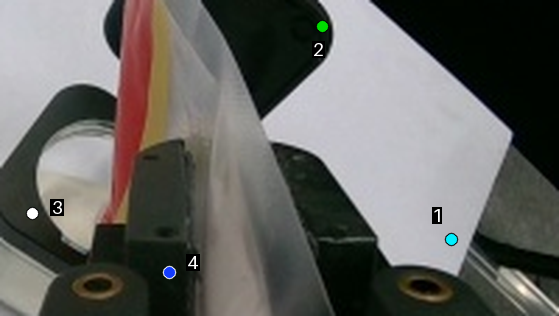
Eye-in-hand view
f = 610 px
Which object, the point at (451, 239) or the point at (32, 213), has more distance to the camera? The point at (451, 239) is the more distant one.
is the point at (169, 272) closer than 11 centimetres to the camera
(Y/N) Y
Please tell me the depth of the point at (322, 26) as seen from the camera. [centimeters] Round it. I'd estimate 21 centimetres.
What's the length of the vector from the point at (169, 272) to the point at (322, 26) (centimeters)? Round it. Approximately 14 centimetres.
